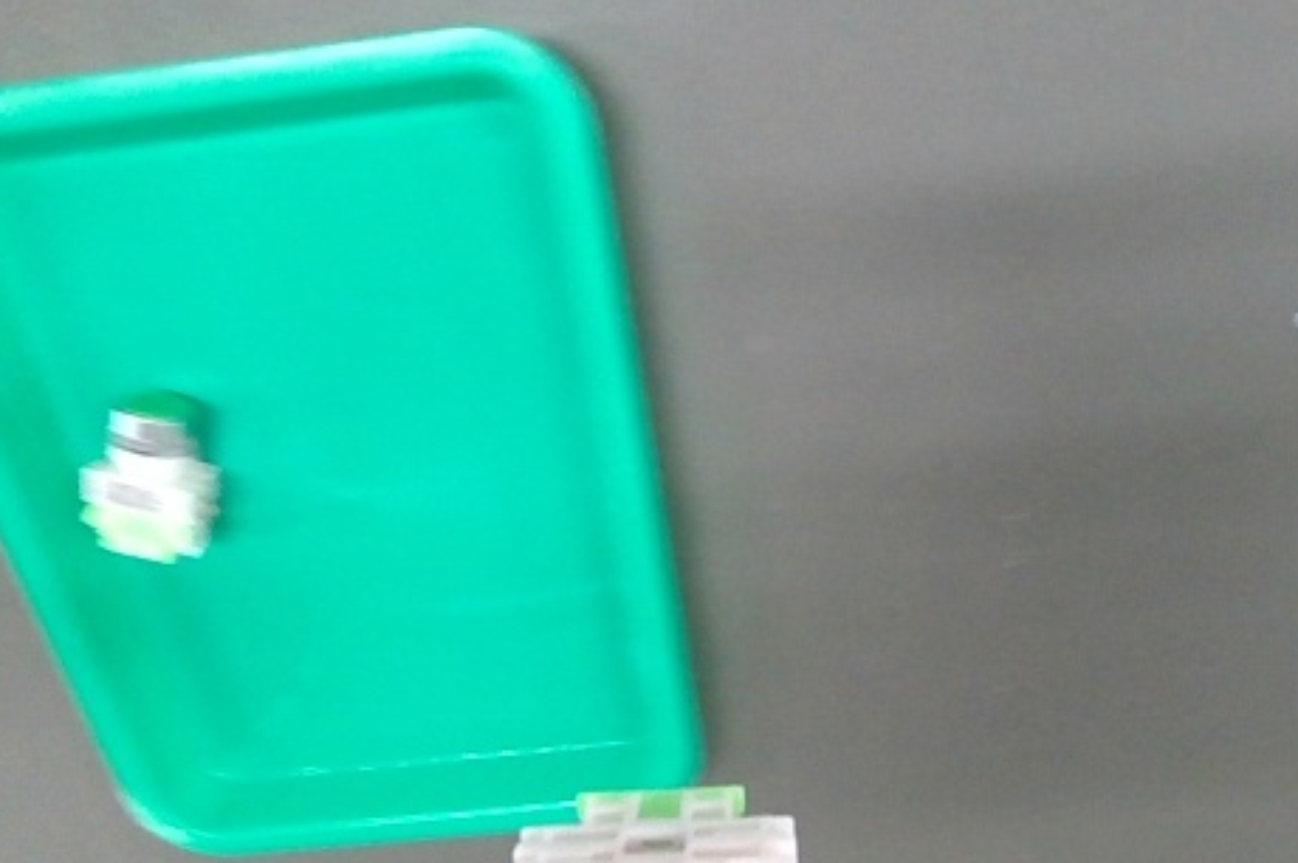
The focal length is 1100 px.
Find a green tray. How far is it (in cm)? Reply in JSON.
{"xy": [348, 246], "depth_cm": 40.9}
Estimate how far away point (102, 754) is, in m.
0.49
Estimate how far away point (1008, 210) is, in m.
0.40
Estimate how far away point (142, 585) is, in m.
0.48
